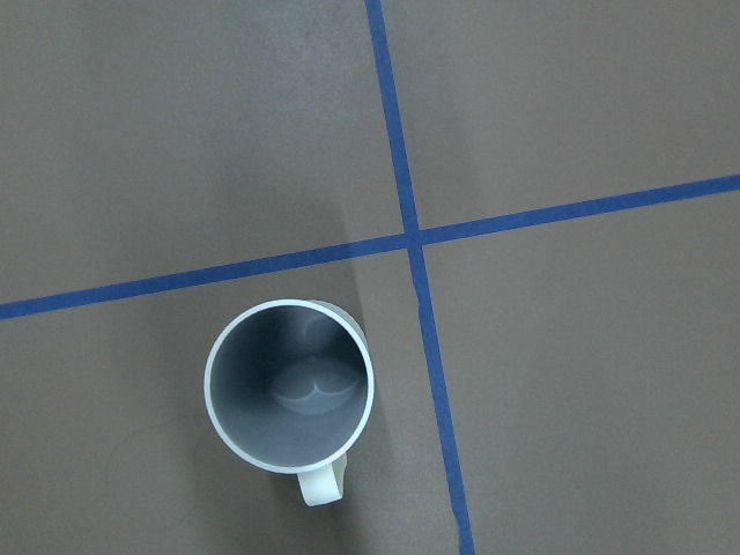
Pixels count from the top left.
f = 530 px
distance from camera to the spot at (x=39, y=472)? Answer: Measured from the camera, the spot at (x=39, y=472) is 14.4 in away.
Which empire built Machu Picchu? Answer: The Inca Empire built Machu Picchu.
distance from camera to the spot at (x=378, y=518)? Answer: Looking through the camera, the spot at (x=378, y=518) is about 14.4 in away.
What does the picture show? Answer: A white mug sits on a grey-brown surface marked with crossing blue lines.
What's the depth of the tape crossing at (x=411, y=241) in this frame? Answer: The depth of the tape crossing at (x=411, y=241) is 14.3 in.
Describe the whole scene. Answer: The view looks down on a plain grey-brown surface divided into four areas by two crossing blue lines. A light-coloured mug stands in the lower-left area with its handle pointing toward the bottom of the picture. Nothing else is on the surface.
What's the z-distance of the cup at (x=290, y=387) from the camera? Answer: The camera sees the cup at (x=290, y=387) at a depth of 14.2 in.
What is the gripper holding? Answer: Nothing; no gripper is visible.
